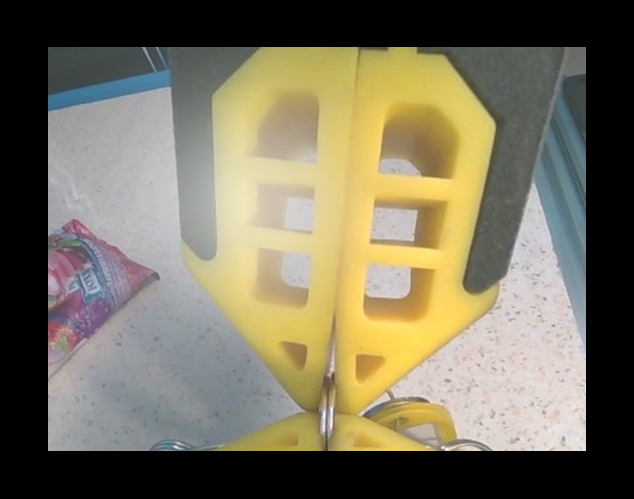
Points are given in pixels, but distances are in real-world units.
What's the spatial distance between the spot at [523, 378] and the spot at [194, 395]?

20.8 cm

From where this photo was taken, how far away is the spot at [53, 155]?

61.3 cm

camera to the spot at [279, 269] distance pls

9.0 cm

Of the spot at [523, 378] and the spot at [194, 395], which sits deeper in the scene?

the spot at [194, 395]

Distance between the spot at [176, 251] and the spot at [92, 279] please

7.2 cm

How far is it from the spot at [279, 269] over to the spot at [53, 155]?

62.1 cm

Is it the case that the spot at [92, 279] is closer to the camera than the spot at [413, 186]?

no

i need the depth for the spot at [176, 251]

43.6 cm

